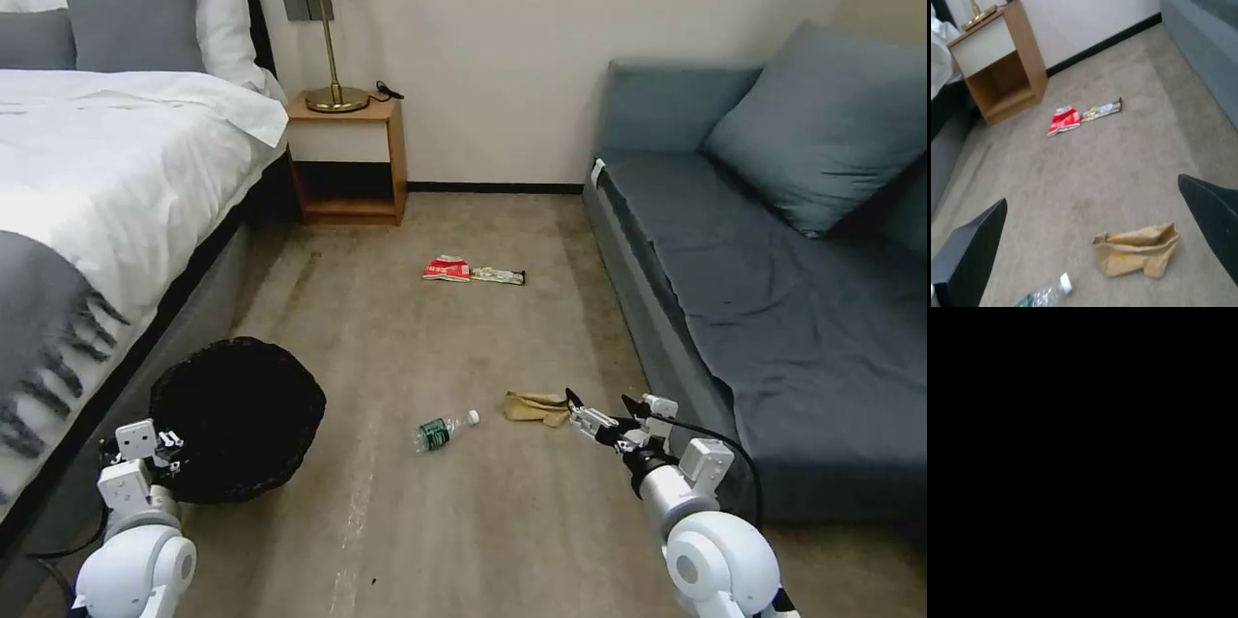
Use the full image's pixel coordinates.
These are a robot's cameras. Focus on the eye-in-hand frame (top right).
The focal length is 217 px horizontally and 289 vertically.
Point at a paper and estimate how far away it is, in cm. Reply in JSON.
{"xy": [1135, 251], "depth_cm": 46.0}
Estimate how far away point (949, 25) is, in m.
1.401
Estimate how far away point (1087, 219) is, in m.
0.623
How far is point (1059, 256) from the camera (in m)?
0.579
